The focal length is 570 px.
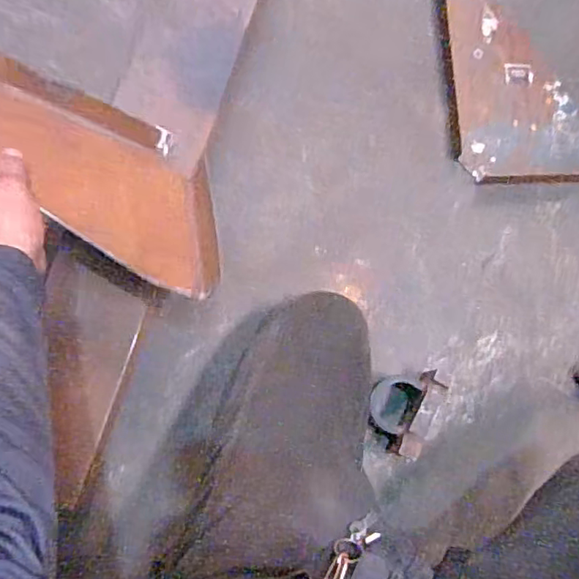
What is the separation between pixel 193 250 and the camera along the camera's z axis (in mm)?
661

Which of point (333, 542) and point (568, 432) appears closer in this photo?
point (333, 542)

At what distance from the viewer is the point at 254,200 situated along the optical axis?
0.844 metres

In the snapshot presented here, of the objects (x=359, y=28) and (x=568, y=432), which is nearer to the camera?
(x=568, y=432)

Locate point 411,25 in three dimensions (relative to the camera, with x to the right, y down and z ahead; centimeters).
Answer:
(19.2, -39.8, 92.9)

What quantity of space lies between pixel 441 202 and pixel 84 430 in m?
0.593

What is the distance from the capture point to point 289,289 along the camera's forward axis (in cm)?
83.1

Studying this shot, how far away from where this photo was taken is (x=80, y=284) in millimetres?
699

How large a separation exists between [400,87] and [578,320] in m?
0.455

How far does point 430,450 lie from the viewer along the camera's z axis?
78.8 cm

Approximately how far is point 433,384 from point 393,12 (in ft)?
1.923

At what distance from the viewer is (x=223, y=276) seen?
823 millimetres

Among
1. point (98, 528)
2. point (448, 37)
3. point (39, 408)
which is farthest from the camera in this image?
point (448, 37)

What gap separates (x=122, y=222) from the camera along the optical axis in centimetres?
63.6

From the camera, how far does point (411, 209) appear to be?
0.870 m

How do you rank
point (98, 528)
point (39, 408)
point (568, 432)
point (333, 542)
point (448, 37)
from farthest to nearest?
1. point (448, 37)
2. point (568, 432)
3. point (98, 528)
4. point (333, 542)
5. point (39, 408)

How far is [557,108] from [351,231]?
0.388 metres

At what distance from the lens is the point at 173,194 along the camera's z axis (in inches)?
27.68

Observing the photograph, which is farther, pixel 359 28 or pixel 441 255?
pixel 359 28

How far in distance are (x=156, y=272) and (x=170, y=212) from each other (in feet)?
0.327

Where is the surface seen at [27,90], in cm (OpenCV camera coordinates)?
(-27.5, -20.4, 66.3)

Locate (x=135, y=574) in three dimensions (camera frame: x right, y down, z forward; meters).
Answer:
(-0.198, 0.365, 0.696)

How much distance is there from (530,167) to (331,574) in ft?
2.221
